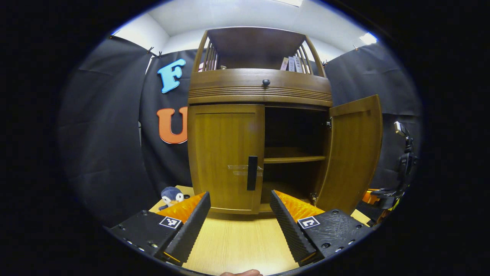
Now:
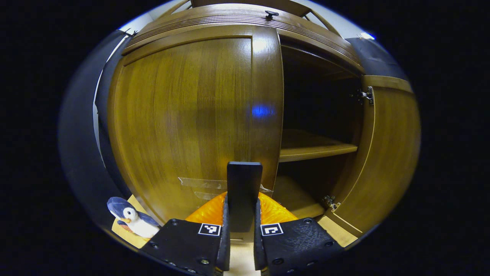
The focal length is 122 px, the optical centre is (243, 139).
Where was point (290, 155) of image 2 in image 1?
[276, 158]
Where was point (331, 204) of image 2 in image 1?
[315, 196]
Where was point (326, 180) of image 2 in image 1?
[312, 179]
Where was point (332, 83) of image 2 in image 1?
[314, 114]
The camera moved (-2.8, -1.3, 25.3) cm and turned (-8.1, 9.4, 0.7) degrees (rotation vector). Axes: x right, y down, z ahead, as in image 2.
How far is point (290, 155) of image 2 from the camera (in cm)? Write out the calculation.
In image 1: (276, 158)
Lens distortion: small
Without the rotation = (276, 158) rotated by (8.1, -9.4, -0.7) degrees = (255, 140)
Shift in x = 255 − 290 = -35 px
Pixels from centre = 255 − 243 = 12 px
Depth = (focal length × move right − pixels from centre × move ahead) / shift = (122 × (-2.8) − 12 × 25.3) / (-35) = (-341.6 − 303.6) / (-35) = -645.2 / (-35) = 18.4 cm
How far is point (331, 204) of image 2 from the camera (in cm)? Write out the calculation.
In image 1: (315, 196)
Lens distortion: too large to triangulate
Estimated depth ≈ 26.1 cm
